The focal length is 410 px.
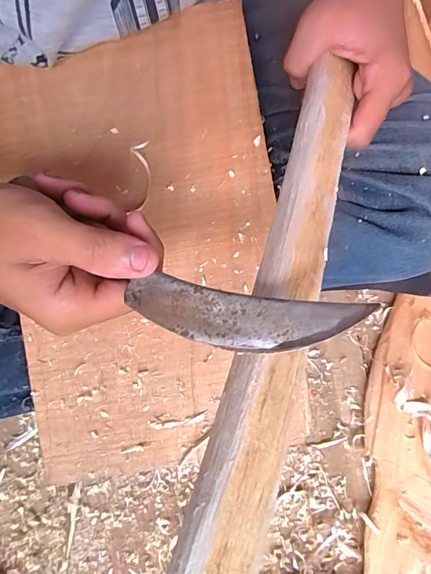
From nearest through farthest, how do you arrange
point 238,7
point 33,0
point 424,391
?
point 33,0
point 238,7
point 424,391

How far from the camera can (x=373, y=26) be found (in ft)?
0.81

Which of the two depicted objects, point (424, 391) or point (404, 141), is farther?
point (424, 391)

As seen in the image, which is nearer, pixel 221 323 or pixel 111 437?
pixel 221 323

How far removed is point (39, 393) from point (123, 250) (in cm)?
18.0

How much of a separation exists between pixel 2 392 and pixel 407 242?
0.32m

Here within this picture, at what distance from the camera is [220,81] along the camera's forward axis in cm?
29.3

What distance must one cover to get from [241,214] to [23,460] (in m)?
0.36

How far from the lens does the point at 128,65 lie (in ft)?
0.99

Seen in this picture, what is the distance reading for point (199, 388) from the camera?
291mm

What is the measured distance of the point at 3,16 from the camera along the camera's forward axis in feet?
0.86

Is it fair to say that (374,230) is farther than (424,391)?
No

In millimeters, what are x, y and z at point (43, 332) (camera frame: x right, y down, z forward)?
(-126, 33, 306)

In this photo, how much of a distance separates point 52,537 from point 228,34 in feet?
1.60

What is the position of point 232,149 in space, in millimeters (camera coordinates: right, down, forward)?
(13, -100, 292)

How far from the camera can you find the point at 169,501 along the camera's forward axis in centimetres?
43.3

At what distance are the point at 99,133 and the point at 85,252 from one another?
0.16 meters

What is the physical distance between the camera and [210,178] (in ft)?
0.96

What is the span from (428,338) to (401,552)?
21.6 centimetres

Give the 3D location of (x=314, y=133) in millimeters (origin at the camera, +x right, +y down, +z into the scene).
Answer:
(55, -85, 222)

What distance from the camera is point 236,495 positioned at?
0.462 ft

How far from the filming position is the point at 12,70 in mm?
313

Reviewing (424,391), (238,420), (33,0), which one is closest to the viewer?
(238,420)
